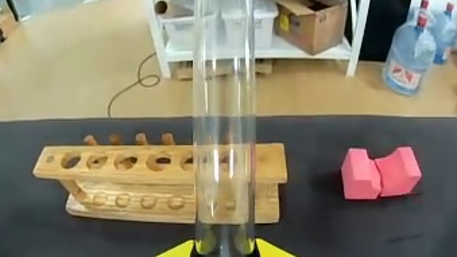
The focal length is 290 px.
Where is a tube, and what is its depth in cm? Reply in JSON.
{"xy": [225, 123], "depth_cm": 9.9}
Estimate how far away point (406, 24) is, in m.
1.31
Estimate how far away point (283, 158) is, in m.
0.23
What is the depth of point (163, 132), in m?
0.37
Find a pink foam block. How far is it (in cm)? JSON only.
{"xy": [399, 168], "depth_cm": 27.2}
